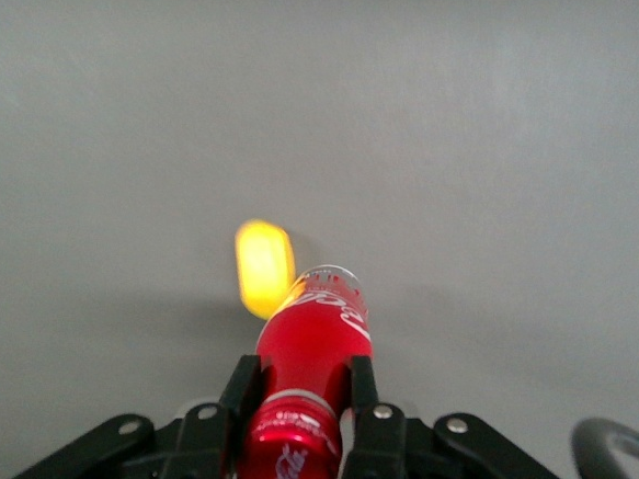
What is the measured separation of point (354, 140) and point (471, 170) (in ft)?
0.346

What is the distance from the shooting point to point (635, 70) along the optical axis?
35.0cm

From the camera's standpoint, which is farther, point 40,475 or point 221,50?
point 221,50

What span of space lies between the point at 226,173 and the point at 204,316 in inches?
5.19

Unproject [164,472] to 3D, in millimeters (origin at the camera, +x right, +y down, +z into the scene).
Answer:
(-30, 45, 82)

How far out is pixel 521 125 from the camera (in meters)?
0.359

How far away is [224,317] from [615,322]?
1.158ft

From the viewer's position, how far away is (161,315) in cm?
39.2

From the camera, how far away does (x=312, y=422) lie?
0.107 meters

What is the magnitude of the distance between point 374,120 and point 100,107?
0.244 metres

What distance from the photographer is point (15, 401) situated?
0.409 metres

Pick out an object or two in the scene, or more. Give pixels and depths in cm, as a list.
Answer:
- coke bottle (315, 338): 14.7 cm

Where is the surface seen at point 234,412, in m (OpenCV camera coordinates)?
(-0.024, 0.048, 0.117)

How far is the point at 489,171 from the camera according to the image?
14.32 inches

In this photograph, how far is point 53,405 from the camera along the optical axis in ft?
1.335

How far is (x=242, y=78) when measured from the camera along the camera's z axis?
0.367 metres

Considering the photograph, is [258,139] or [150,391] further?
[150,391]
